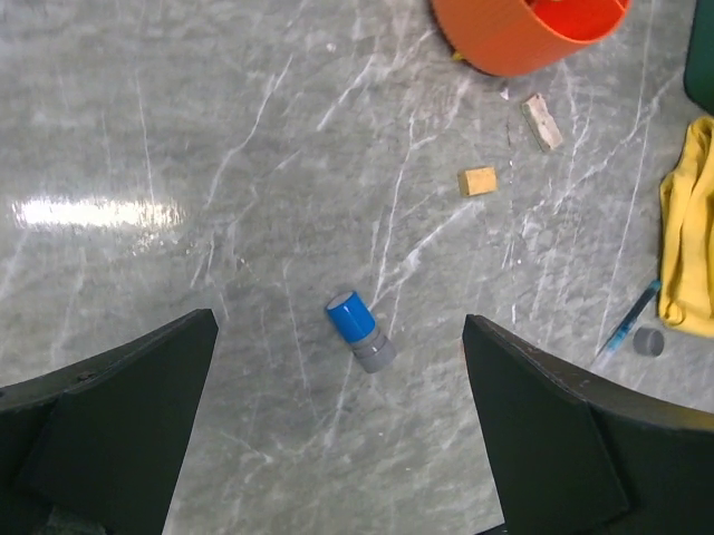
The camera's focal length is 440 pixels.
What's the straight-line gap from fingertip to the blue cap? Answer in centimetres. A rough figure will do. Spell it out. Answer: seventeen centimetres
How far back from the lens is the orange organiser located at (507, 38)? Answer in centimetres. A rough figure will do. Spell it out. Answer: thirty-three centimetres
In the left-right direction, how far is the orange organiser from the fingers? Answer in centimetres. A rough figure will do. Spell it out. Answer: twelve centimetres to the right
